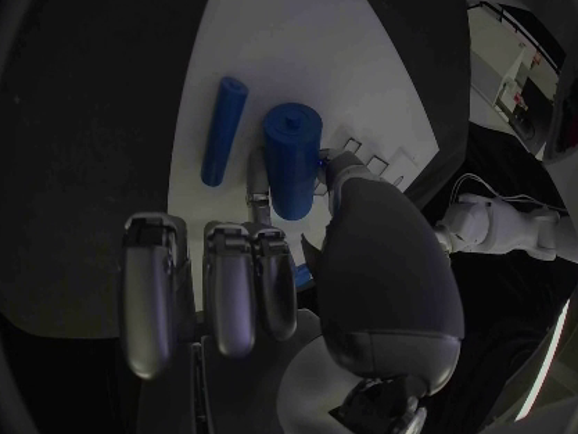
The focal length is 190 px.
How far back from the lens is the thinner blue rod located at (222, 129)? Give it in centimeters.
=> 9.2 centimeters
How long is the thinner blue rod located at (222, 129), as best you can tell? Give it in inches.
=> 2.2 inches
